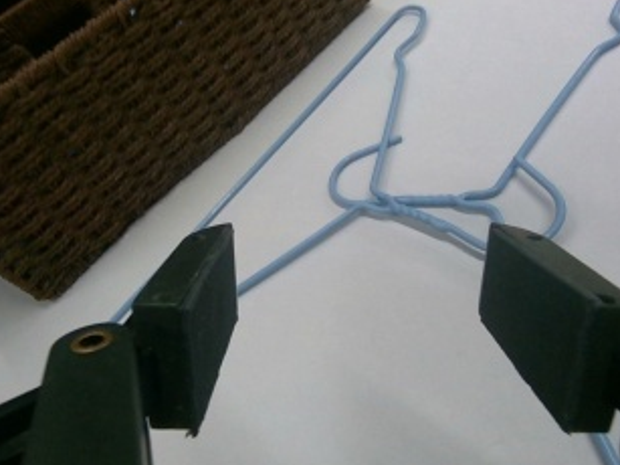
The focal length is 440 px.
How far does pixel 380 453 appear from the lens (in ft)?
0.579

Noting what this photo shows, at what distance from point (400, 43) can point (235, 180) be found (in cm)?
17.3

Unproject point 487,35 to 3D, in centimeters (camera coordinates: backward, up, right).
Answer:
(-31.6, 14.3, 12.9)

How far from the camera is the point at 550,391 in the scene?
3.04 inches

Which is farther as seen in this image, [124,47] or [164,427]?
[124,47]

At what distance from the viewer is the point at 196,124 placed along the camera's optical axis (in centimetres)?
32.9

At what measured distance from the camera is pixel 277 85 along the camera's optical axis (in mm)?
363

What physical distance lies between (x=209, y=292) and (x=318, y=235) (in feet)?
0.586

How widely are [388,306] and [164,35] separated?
0.228 meters

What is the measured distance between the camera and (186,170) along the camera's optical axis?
0.338 metres

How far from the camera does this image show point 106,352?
0.065m

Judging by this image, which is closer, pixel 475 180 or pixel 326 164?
pixel 475 180

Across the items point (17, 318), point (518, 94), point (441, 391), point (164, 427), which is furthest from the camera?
point (17, 318)

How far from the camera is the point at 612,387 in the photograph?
2.72 inches

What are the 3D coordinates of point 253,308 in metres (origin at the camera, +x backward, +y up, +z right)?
(-0.244, -0.042, -0.031)

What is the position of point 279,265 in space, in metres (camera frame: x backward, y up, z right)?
(-0.255, -0.019, -0.017)

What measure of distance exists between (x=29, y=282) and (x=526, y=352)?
30.8 cm

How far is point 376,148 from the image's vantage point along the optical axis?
28.5 cm

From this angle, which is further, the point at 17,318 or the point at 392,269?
the point at 17,318

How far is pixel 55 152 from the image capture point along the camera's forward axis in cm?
27.5

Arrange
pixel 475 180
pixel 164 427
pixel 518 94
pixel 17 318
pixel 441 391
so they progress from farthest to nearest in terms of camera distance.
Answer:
1. pixel 17 318
2. pixel 518 94
3. pixel 475 180
4. pixel 441 391
5. pixel 164 427

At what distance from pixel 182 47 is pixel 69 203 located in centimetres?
12.9

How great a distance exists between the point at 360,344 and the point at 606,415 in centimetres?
14.1
